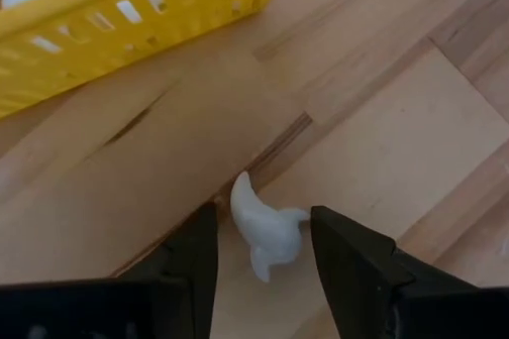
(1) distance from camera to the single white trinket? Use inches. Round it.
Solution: 4
